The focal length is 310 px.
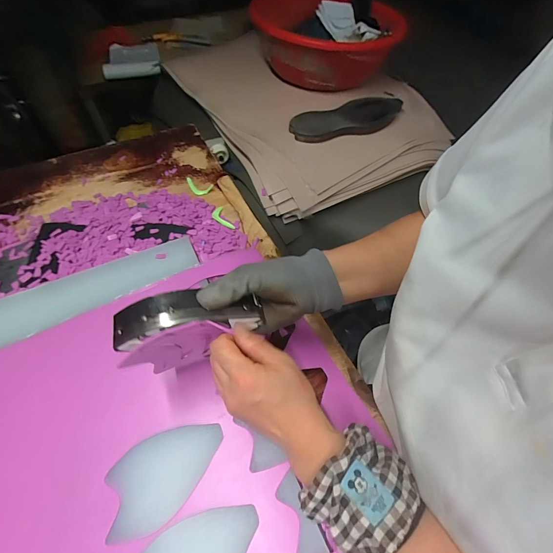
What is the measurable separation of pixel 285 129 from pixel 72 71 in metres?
0.943

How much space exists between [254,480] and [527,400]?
0.858ft

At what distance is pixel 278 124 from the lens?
74.0 centimetres

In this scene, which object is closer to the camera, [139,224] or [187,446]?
[187,446]

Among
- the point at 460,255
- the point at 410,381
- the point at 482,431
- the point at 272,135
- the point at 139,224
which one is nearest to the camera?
the point at 482,431

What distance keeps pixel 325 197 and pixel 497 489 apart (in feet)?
2.006

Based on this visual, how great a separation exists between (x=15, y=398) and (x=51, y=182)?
42.1 cm

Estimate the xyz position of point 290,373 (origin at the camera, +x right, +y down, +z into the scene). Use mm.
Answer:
(12, 84, 273)

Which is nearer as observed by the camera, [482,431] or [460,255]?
[482,431]

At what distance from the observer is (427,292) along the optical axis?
9.16 inches

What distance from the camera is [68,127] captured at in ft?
4.842

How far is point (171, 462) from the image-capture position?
33.2cm

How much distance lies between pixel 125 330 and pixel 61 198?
0.463m

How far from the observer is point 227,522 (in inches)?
12.04

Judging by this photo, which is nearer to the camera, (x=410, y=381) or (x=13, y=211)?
(x=410, y=381)

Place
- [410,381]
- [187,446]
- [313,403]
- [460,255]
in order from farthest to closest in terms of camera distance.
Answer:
1. [187,446]
2. [313,403]
3. [410,381]
4. [460,255]

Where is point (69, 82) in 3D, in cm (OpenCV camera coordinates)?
(-78.1, -73.3, 118.4)

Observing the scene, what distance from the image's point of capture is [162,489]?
1.043ft

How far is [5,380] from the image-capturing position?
1.256 feet

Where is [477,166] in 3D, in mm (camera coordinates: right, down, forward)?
(144, -79, 226)

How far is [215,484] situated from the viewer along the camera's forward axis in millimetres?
322

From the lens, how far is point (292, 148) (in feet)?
2.366

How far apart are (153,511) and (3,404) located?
0.233 meters
